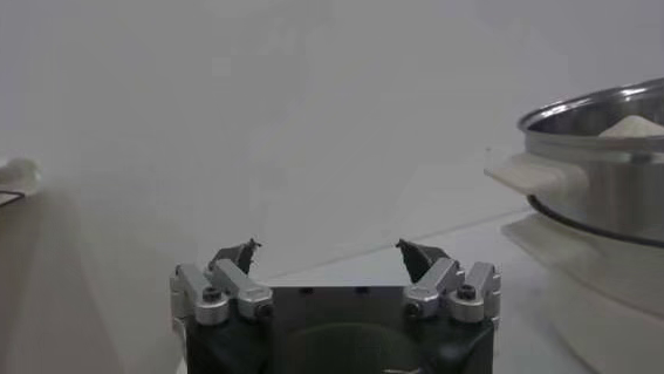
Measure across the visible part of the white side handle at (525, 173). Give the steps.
Real size ≈ 8.1 cm
Opposite edges: (491, 165), (586, 188)
Apparent size = √((586 - 491)² + (188 - 165)²) = 98 px
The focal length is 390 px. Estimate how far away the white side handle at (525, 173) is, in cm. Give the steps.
Depth = focal length · real size / apparent size = 390 · 8.1 / 98 = 32.2 cm
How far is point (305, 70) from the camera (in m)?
0.63
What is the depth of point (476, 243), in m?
0.64
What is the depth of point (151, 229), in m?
0.67
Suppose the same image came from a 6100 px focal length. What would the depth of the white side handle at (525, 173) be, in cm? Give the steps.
Depth = focal length · real size / apparent size = 6100 · 8.1 / 98 = 504.2 cm
